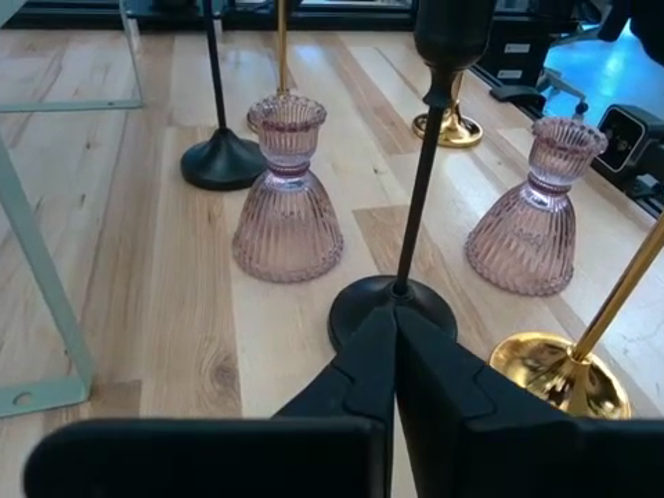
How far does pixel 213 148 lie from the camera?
0.347 m

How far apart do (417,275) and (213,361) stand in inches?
5.11

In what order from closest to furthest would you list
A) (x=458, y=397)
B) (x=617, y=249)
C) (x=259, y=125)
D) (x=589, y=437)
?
(x=589, y=437)
(x=458, y=397)
(x=259, y=125)
(x=617, y=249)

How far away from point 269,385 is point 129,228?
0.155 metres

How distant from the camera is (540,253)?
262 millimetres

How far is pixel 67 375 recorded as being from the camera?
217mm

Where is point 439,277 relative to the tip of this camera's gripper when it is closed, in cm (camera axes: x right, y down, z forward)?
(5.2, -0.2, 16.9)

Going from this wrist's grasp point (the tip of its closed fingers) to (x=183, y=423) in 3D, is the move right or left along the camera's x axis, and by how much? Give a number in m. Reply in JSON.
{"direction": "left", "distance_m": 0.028}

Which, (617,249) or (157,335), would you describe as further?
(617,249)

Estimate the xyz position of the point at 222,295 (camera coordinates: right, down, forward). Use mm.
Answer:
(-63, 27, 260)

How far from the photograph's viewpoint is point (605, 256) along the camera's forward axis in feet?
0.985

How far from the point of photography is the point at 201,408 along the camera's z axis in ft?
0.678

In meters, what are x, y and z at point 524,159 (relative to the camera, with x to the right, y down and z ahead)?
(0.176, -0.081, 0.400)

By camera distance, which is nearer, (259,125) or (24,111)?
(259,125)

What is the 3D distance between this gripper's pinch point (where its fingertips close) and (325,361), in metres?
0.127

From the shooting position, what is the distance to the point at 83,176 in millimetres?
347

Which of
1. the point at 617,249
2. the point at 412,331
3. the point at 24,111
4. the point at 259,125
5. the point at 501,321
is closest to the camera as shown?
the point at 412,331

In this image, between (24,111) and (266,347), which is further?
(24,111)

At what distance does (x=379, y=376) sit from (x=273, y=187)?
0.197 m

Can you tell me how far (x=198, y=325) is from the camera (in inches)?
9.55

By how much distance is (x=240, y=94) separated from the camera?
1.553 feet

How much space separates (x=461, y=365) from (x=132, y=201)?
0.305 m

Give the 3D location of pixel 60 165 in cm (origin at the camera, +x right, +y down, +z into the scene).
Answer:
(-21.1, -6.5, 35.7)

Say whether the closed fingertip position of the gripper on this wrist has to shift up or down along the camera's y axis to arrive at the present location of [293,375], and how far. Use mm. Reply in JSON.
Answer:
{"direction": "down", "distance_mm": 42}

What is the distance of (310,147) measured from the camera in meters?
0.238

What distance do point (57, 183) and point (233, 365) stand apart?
0.712 feet

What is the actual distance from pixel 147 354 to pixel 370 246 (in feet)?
0.483
